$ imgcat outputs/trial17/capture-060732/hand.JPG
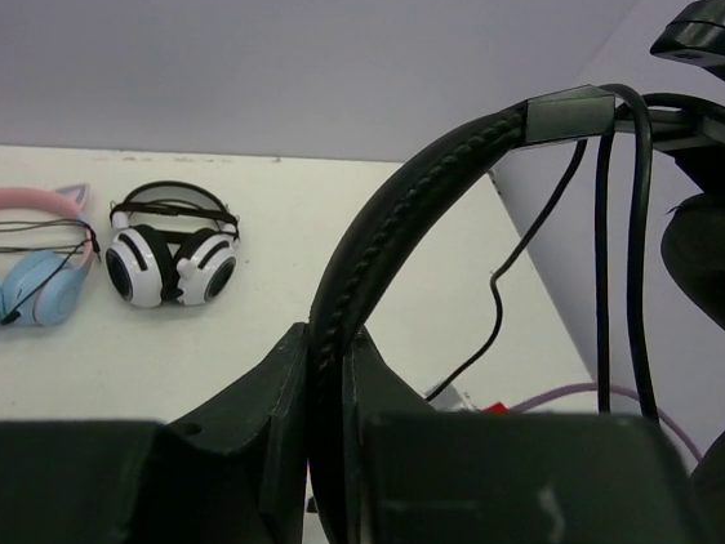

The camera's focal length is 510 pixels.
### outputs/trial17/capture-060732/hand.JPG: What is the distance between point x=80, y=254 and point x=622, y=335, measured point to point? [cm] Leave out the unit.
80.8

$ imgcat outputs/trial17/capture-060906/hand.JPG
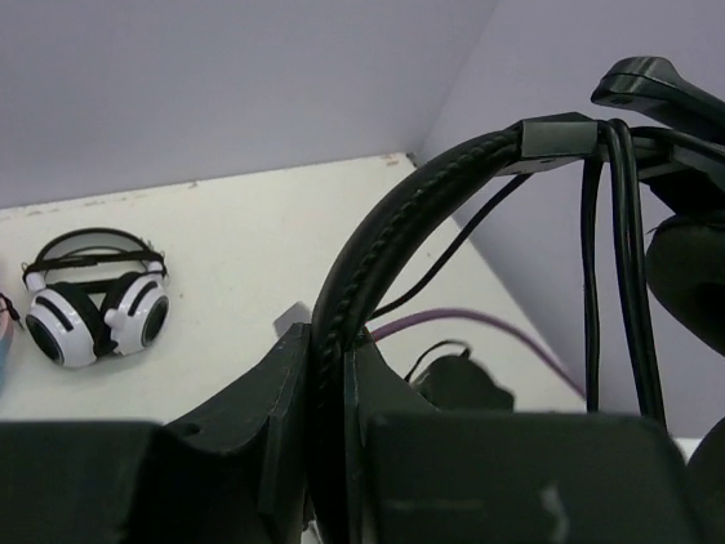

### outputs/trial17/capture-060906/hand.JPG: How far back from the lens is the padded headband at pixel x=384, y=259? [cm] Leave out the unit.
11.6

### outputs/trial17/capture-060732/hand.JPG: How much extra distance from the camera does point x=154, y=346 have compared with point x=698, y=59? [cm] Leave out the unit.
48.1

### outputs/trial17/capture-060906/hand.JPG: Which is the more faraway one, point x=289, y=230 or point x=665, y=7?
point x=289, y=230

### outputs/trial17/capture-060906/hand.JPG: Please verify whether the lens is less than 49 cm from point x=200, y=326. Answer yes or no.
No.

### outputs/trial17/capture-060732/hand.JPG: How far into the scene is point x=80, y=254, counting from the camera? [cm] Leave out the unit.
58.2

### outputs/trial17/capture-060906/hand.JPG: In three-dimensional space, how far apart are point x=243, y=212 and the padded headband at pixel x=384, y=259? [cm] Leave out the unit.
73.3

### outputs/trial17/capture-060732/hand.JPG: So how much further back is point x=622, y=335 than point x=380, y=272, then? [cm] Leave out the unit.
71.5

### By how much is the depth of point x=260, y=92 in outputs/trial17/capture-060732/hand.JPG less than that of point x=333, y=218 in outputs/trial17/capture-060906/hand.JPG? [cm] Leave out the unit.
14.2

